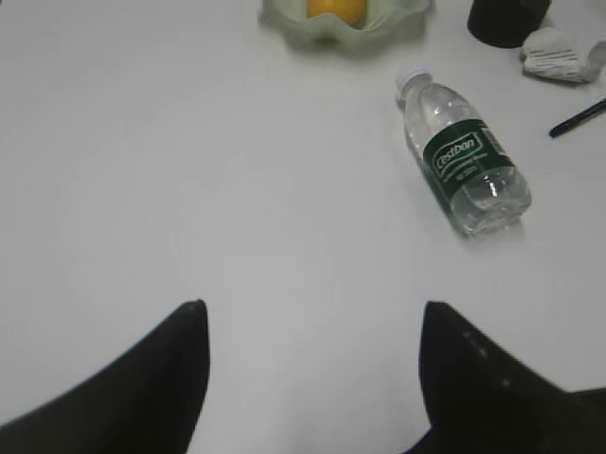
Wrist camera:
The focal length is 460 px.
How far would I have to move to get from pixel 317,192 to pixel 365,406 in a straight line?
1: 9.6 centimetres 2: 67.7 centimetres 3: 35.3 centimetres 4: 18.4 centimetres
4
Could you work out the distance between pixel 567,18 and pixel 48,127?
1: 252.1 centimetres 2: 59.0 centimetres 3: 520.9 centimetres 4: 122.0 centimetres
2
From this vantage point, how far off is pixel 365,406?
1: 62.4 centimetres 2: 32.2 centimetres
2
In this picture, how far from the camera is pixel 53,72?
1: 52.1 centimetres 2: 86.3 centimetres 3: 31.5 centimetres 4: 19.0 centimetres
1
